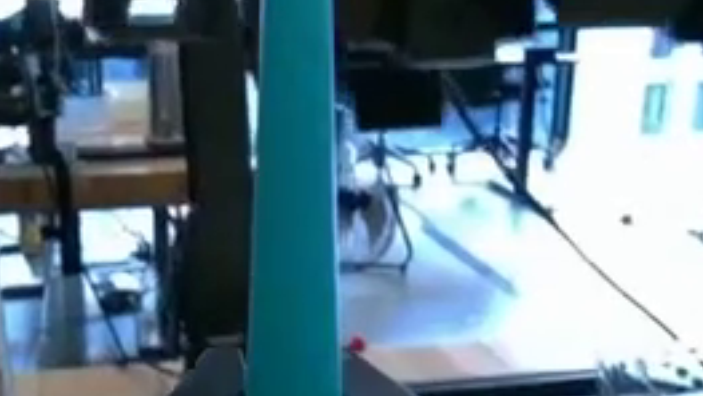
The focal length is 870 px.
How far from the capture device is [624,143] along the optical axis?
15.595 feet

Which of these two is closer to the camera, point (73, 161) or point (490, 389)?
point (490, 389)

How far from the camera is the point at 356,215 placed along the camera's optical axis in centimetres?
373.8

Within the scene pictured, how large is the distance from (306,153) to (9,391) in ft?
1.506

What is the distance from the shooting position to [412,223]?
422.9 cm

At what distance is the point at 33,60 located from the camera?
157.9 centimetres

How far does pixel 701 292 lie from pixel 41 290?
2430 mm

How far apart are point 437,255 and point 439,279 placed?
283mm

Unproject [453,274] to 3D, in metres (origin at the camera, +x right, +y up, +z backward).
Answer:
(0.379, -0.301, -3.485)

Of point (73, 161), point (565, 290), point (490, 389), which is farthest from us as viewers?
point (565, 290)

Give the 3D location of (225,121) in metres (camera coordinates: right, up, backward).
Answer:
(-0.080, 0.047, -0.543)

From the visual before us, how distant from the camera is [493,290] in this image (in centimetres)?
332.0

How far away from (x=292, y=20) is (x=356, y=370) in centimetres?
3.9

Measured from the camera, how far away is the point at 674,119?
4.753 metres

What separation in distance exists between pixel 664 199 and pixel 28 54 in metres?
3.553

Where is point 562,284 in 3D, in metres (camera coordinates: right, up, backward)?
(0.772, -0.331, -3.410)

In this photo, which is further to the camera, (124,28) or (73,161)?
(73,161)

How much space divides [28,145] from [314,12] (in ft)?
5.288

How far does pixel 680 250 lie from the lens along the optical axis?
3987mm

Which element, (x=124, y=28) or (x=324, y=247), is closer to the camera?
(x=324, y=247)

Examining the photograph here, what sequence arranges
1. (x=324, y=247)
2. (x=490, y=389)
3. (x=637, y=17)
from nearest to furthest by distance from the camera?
(x=324, y=247)
(x=637, y=17)
(x=490, y=389)

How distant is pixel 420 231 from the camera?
407.9 centimetres

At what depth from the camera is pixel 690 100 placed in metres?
4.741
